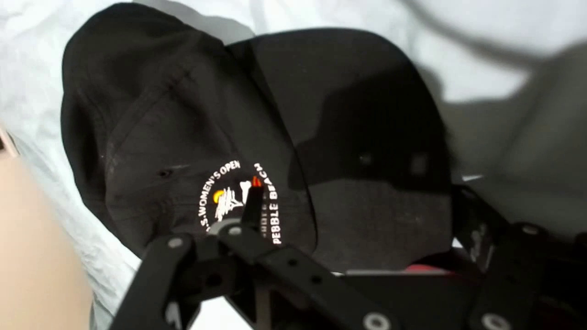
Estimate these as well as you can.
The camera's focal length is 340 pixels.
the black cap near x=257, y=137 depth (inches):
7.4
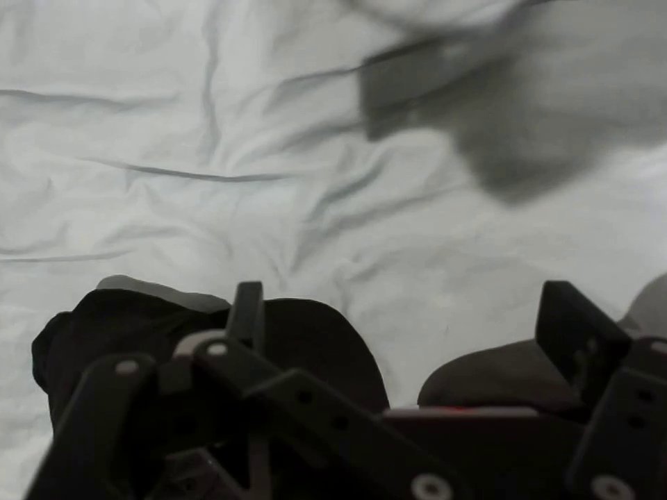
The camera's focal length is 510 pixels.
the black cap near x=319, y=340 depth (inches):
14.6
